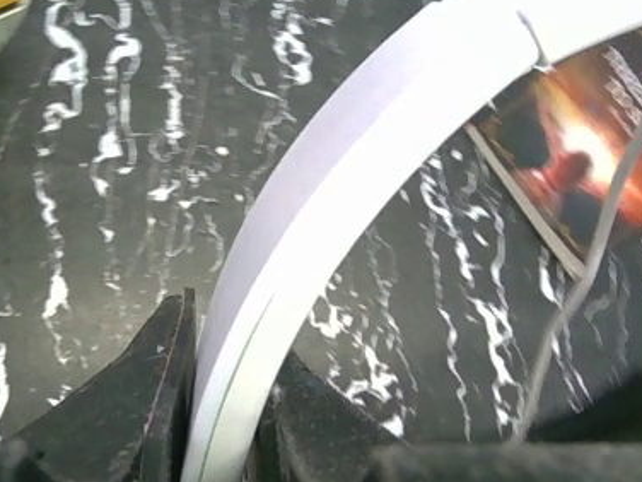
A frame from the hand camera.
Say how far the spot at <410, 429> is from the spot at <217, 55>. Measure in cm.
30.6 centimetres

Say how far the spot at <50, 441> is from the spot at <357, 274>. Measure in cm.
47.1 centimetres

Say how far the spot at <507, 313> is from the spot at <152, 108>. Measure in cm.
30.7 centimetres

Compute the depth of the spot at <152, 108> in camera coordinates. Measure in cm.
51.9 centimetres

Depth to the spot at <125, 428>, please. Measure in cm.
8.4 centimetres

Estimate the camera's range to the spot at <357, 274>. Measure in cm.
54.6 centimetres

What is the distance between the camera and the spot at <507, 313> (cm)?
58.2 centimetres

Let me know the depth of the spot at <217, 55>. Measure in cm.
54.5 centimetres

